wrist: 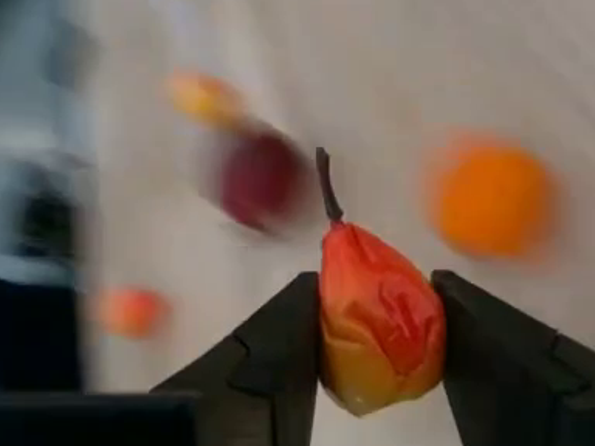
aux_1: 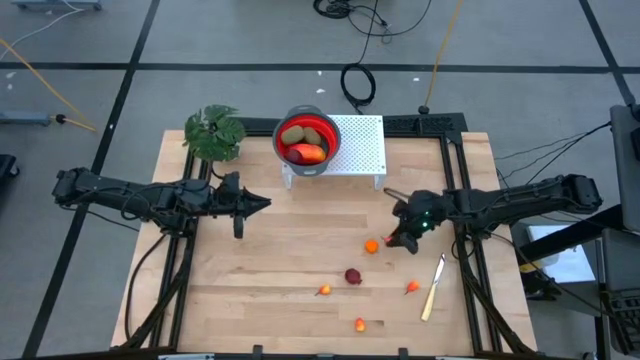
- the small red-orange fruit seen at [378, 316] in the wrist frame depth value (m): 0.09
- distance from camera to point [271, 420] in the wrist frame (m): 0.06
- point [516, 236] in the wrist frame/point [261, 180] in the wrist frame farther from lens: point [261, 180] in the wrist frame
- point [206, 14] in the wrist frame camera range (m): 0.35
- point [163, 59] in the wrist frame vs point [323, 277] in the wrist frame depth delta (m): 0.28
